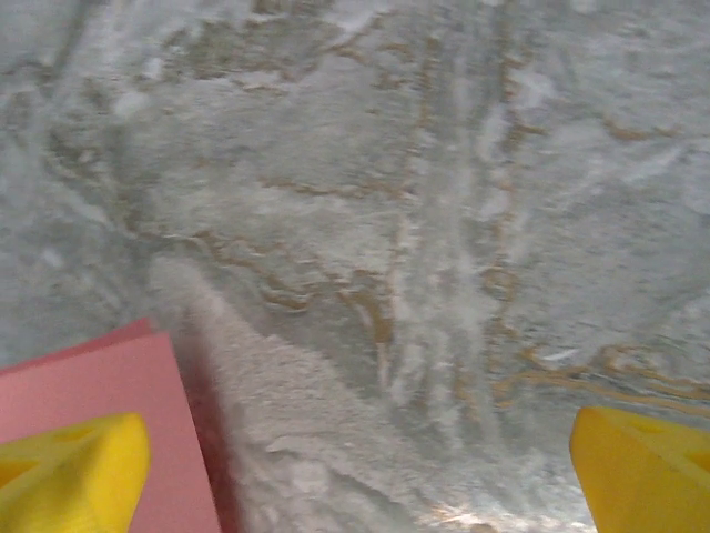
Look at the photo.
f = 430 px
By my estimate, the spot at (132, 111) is 25.1 cm from the camera.
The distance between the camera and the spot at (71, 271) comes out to 31.5 cm.
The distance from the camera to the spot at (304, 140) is 17.9 cm.
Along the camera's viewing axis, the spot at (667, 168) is 11.1 cm out.
